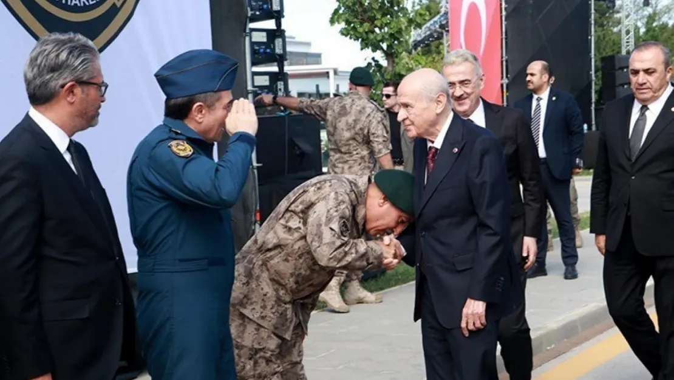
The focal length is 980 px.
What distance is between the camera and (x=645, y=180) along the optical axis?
5699mm

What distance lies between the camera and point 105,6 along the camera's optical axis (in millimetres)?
5898

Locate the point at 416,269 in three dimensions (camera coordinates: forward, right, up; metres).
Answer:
(4.61, 0.38, -0.37)

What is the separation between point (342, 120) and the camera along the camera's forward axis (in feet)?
29.5

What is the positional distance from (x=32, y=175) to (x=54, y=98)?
302 millimetres

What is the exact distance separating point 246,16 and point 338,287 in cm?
259

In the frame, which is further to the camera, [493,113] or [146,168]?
[493,113]

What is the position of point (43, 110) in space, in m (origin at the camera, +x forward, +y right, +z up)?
(3.33, -1.00, 0.27)

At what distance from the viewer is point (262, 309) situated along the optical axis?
409 cm

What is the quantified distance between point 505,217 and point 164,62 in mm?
2846

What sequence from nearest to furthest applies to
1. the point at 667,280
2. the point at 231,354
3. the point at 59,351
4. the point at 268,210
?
the point at 59,351
the point at 231,354
the point at 667,280
the point at 268,210

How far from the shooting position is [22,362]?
3.08 m

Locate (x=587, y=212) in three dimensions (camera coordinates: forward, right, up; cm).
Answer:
(1709, 437, -39)

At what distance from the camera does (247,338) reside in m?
4.12

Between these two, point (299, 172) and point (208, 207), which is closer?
point (208, 207)

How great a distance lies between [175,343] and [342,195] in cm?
86

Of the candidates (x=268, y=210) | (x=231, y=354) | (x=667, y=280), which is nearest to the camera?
(x=231, y=354)

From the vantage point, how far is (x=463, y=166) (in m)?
4.39

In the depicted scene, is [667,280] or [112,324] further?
[667,280]

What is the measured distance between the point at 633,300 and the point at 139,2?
351cm

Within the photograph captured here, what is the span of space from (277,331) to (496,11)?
11.2 metres

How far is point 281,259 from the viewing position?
4004 millimetres

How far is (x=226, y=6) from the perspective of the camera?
280 inches
